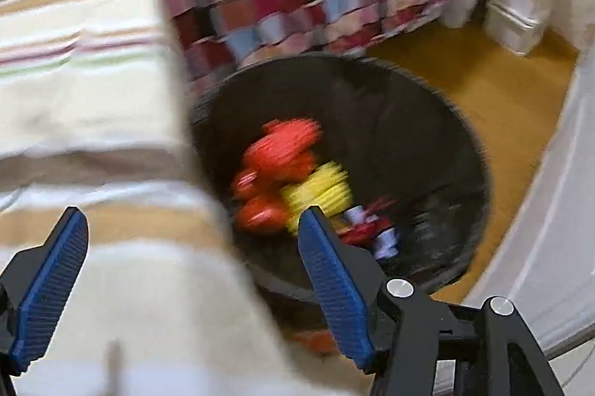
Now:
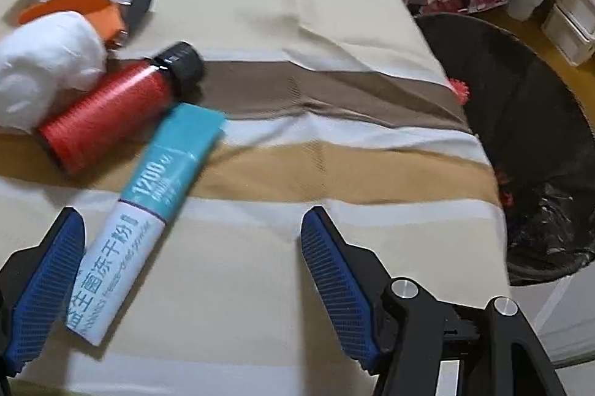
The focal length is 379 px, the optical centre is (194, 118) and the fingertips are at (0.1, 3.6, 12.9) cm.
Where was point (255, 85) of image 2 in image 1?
[7, 172]
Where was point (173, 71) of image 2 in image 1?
out of view
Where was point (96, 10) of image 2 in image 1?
out of view
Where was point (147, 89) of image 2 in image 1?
out of view
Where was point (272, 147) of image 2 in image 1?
[2, 214]
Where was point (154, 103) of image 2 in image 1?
out of view
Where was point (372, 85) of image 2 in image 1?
[81, 158]
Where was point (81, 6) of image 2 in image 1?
out of view
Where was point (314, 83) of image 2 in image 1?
[40, 165]
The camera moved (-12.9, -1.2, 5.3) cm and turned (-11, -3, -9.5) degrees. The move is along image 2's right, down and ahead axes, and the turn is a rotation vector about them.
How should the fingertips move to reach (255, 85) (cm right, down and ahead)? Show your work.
Same point in image 1: (7, 172)
Lens distortion: too large to triangulate
Estimated depth: about 15.7 cm
Right of the camera = (x - centre x) * depth / focal length = (255 - 194) * 15.7 / 379 = 2.5 cm
Down from the camera = (y - centre y) * depth / focal length = (85 - 118) * 15.7 / 379 = -1.4 cm
From the fingertips = (right, down, depth) - fingertips = (2.5, -1.4, 15.7) - (0.1, 3.6, 12.9) = (2.4, -5.0, 2.8) cm
Would closing now pinch that exact spot? no
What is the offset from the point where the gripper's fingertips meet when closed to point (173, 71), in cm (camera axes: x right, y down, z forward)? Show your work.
Same point in image 1: out of view, so can't triangulate
Estimated depth: about 14.5 cm
Right of the camera = (x - centre x) * depth / focal length = (173 - 194) * 14.5 / 379 = -0.8 cm
Down from the camera = (y - centre y) * depth / focal length = (71 - 118) * 14.5 / 379 = -1.8 cm
From the fingertips = (right, down, depth) - fingertips = (-0.8, -1.8, 14.5) - (0.1, 3.6, 12.9) = (-0.9, -5.4, 1.6) cm
Would closing now pinch that exact spot? no
